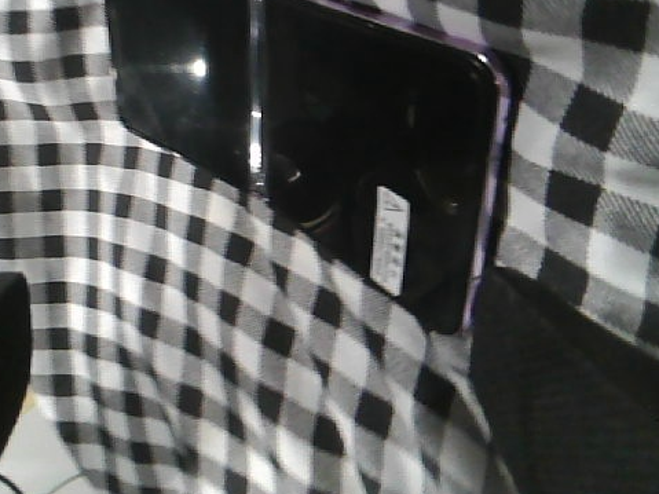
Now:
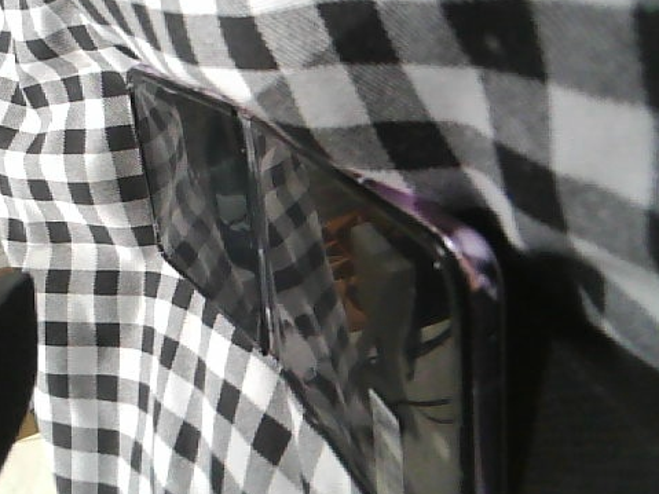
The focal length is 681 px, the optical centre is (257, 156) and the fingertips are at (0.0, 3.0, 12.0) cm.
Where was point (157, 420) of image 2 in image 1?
[120, 259]
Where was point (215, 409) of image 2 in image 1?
[183, 238]
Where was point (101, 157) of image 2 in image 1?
[45, 37]
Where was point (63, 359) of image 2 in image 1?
[9, 225]
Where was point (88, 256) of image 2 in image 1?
[28, 132]
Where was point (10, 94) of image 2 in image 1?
out of view
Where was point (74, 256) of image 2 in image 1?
[14, 132]
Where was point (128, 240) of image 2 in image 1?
[67, 115]
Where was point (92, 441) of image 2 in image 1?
[41, 293]
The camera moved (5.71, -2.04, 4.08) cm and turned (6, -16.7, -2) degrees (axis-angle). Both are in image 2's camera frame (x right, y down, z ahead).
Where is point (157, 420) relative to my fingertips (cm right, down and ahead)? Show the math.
In image 1: (120, 259)
Lens distortion: small
With the camera's turn undone = (120, 259) rotated by (-6, 16.7, 2) degrees = (315, 330)
Disparity in x = 315 - 157 = 158 px
Pixels from centre = 315 - 257 = 58 px
Depth = (focal length · move right - pixels from centre · move ahead) / disparity = (681 · 5.71 - 58 · 4.08) / 158 = (3888.51 - 236.64) / 158 = 3651.87 / 158 = 23.1 cm
Right of the camera = (x - centre x) · depth / focal length = (157 - 257) · 23.1 / 681 = -3.4 cm
Down from the camera = (y - centre y) · depth / focal length = (420 - 156) · 23.1 / 681 = 9.0 cm
From the fingertips = (right, down, depth) - fingertips = (-3.4, 9.0, 23.1) - (0.0, 3.0, 12.0) = (-3.4, 6.0, 11.1) cm
Between the fingers? no
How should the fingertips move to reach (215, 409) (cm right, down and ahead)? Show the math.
In image 1: (183, 238)
Lens distortion: small
With the camera's turn undone = (183, 238) rotated by (-6, 16.7, 2) degrees = (380, 314)
Disparity in x = 380 - 215 = 165 px
Pixels from centre = 380 - 257 = 123 px
Depth = (focal length · move right - pixels from centre · move ahead) / disparity = (681 · 5.71 - 123 · 4.08) / 165 = (3888.51 - 501.84) / 165 = 3386.67 / 165 = 20.5 cm
Right of the camera = (x - centre x) · depth / focal length = (215 - 257) · 20.5 / 681 = -1.3 cm
Down from the camera = (y - centre y) · depth / focal length = (409 - 156) · 20.5 / 681 = 7.6 cm
From the fingertips = (right, down, depth) - fingertips = (-1.3, 7.6, 20.5) - (0.0, 3.0, 12.0) = (-1.3, 4.6, 8.5) cm
Between the fingers? no
